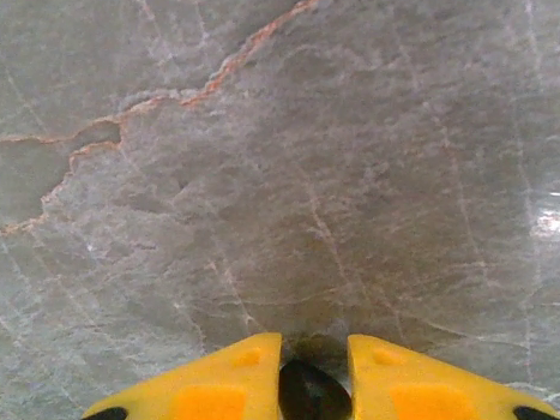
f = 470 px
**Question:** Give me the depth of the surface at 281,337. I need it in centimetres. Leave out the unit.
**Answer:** 8.9

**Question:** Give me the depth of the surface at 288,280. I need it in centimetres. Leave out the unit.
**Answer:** 8.9

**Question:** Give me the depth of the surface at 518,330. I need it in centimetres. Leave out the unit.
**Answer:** 8.3

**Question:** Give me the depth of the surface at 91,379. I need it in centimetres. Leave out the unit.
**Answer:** 11.6

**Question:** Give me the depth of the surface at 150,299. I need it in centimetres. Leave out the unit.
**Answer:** 9.9

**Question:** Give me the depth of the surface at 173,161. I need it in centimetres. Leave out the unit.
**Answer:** 8.2

